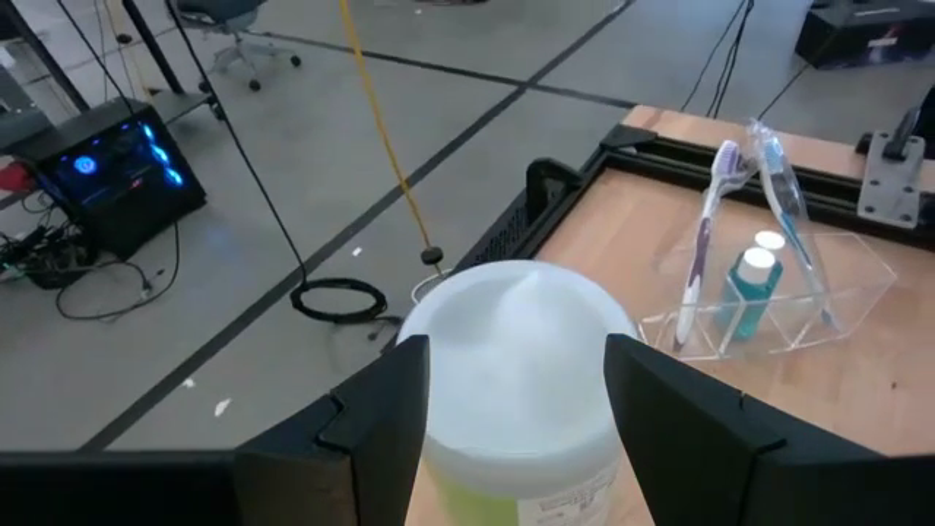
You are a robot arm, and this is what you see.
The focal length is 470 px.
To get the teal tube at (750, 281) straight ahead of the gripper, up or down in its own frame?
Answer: down
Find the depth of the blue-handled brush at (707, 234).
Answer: 397 mm
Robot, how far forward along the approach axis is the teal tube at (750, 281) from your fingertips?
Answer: 257 mm
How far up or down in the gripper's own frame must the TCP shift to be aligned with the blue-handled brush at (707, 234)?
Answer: down 54 mm
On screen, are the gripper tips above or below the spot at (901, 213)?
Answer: below
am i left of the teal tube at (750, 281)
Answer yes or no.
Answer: yes
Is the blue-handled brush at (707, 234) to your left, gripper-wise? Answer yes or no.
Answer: no
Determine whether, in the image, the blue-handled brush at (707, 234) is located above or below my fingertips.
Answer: above
